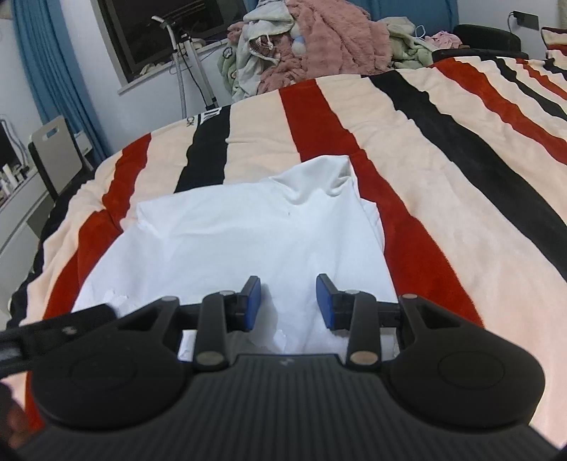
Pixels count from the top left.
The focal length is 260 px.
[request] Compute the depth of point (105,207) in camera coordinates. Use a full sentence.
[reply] In this image, the depth of point (105,207) is roughly 40.6 centimeters.
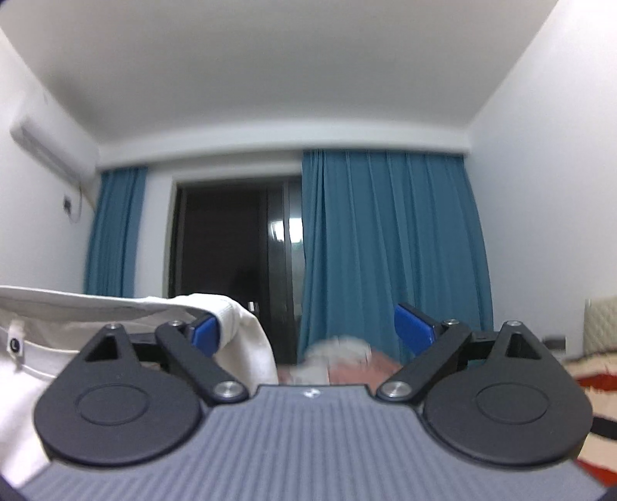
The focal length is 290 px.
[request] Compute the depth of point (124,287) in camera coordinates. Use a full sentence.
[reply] In this image, the depth of point (124,287) is roughly 182.6 centimeters.
